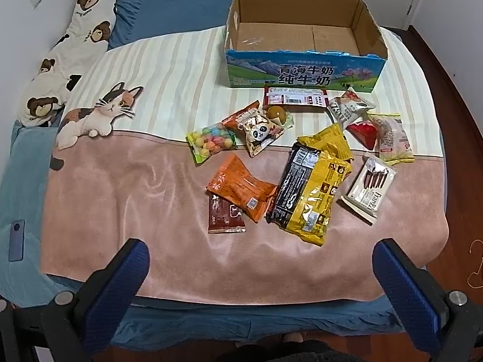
I want to know how far the candy bag at (211, 142) is from the camera.
Options: 1185mm | 577mm | 281mm
577mm
Would you mind estimating how wide the yellow-black bag at (309, 196) is?
Options: 110mm | 25mm | 41mm | 67mm
110mm
What's the distance from my viewpoint to the yellow-black bag at (309, 196)?
Options: 270mm | 1012mm | 523mm
523mm
Please identify which of the bear-print pillow at (73, 46) and the white biscuit pack at (371, 189) is nearest the camera.
Options: the bear-print pillow | the white biscuit pack
the white biscuit pack
Sanity check: how long is the yellow-black bag at (309, 196) really?
Options: 106mm | 189mm
189mm
Looking at this photo, what's the depth of the orange packet at (241, 187)?
Options: 531mm | 997mm | 1872mm
531mm
What's the distance to the bed at (104, 196) from the camera position?
Options: 258mm | 509mm | 1004mm | 131mm
509mm
